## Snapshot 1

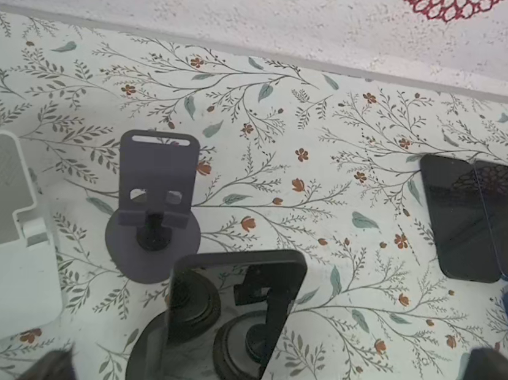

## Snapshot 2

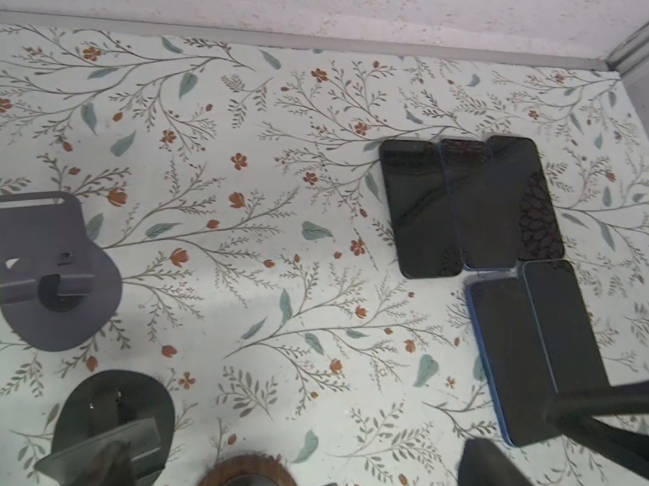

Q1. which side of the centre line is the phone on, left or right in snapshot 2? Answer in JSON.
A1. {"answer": "right"}

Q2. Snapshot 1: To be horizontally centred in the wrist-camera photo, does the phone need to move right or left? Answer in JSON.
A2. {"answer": "left"}

